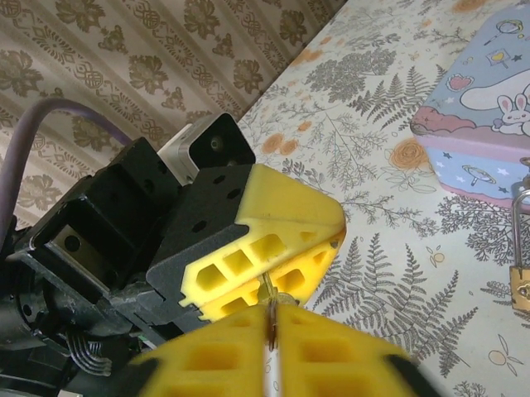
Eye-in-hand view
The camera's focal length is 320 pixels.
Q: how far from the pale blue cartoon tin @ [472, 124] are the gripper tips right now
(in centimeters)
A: roughly 19.0 cm
